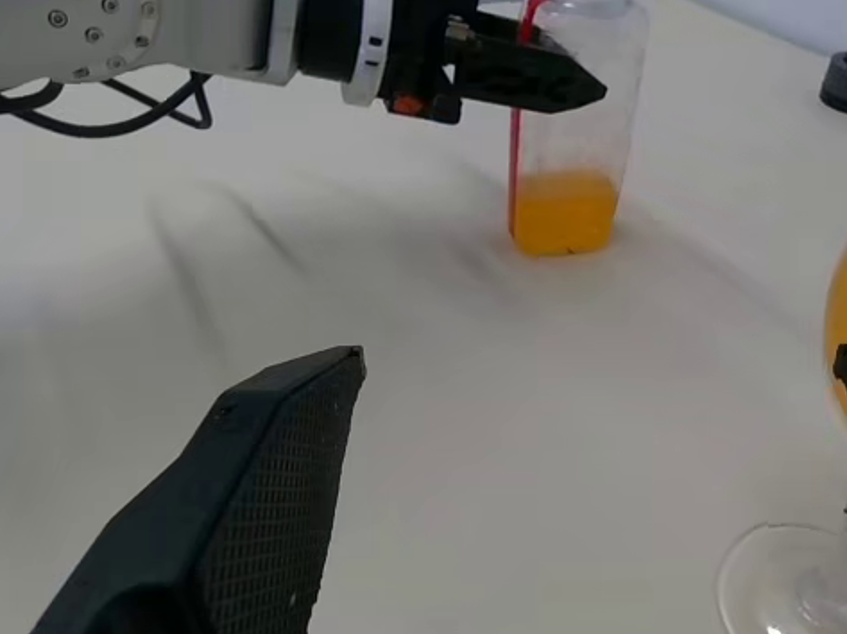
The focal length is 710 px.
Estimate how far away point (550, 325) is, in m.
0.341
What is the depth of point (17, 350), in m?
0.297
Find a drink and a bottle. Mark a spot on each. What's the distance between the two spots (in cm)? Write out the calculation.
Drink: pixel (564, 210), depth ≈ 37.3 cm
Bottle: pixel (568, 156), depth ≈ 35.7 cm
Offset across the image ≈ 2.5 cm
Depth offset = 37.3 − 35.7 = 1.6 cm
Straight-line distance = √(offset across the image² + depth offset²) = √(2.5² + 1.6²) = 3.0 cm
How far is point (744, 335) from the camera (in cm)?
34.4
